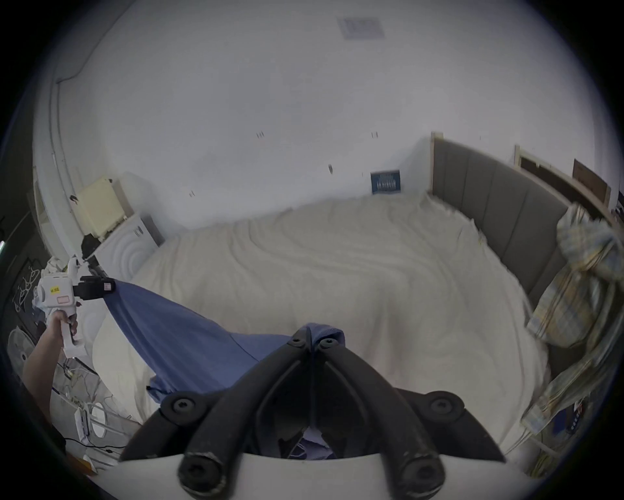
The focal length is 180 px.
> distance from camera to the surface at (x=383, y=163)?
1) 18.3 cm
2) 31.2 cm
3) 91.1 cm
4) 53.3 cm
3
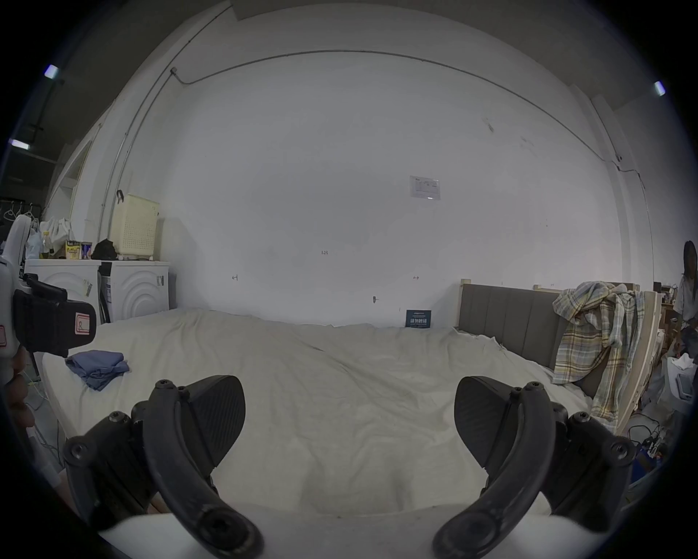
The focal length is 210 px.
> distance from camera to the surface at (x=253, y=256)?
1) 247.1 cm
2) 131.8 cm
2
